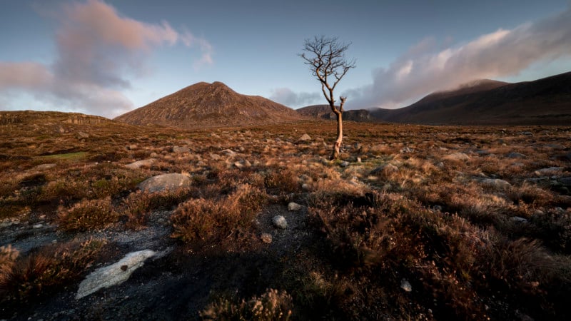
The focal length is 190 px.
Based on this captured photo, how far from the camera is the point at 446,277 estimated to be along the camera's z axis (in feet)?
8.30

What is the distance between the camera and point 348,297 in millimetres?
2531

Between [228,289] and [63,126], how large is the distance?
238 ft

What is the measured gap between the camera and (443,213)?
171 inches

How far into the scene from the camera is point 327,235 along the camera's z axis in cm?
371

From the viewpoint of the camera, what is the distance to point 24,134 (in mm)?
34250

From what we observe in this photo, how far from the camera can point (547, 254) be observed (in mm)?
3020

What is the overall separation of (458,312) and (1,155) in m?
27.6

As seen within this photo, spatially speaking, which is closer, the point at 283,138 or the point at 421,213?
the point at 421,213

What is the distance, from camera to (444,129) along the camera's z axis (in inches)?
1731

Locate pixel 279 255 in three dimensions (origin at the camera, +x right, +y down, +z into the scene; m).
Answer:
(-0.11, 1.78, 3.56)

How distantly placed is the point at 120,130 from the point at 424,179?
201 feet

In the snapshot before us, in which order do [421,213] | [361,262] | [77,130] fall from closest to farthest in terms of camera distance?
[361,262] < [421,213] < [77,130]

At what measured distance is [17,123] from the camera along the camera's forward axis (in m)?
51.0

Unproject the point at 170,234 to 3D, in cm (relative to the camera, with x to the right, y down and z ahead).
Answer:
(-246, 159, 407)

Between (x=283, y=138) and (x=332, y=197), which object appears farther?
(x=283, y=138)

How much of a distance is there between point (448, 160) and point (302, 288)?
12368mm

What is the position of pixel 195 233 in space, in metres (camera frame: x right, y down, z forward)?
(-1.93, 1.58, 4.09)

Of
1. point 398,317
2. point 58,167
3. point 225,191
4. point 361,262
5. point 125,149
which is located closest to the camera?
point 398,317

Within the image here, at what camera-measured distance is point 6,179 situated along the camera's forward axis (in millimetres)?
8320

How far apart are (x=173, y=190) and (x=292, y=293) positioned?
5.51 metres

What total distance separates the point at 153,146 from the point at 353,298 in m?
24.8
